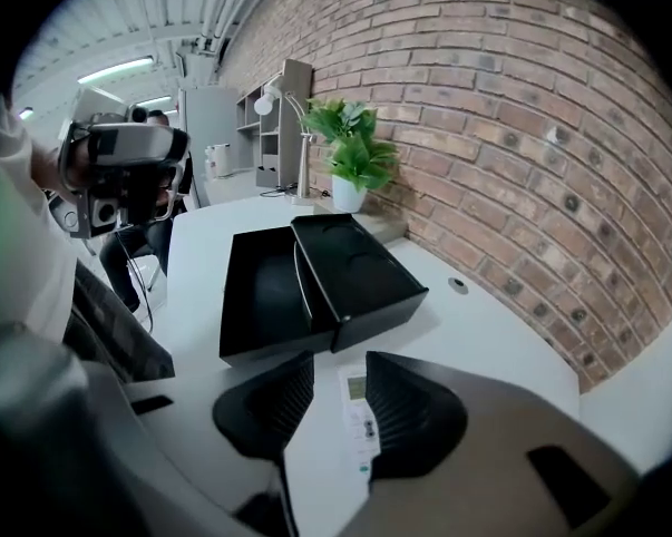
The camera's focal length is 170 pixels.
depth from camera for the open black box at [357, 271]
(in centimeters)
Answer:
~24.1 centimeters
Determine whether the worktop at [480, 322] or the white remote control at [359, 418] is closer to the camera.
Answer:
the white remote control
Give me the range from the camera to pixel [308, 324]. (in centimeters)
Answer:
~23.8 centimeters
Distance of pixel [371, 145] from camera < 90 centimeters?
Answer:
yes
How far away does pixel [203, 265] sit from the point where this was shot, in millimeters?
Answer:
~303 millimeters
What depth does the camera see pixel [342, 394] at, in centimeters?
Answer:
~16.0 centimeters
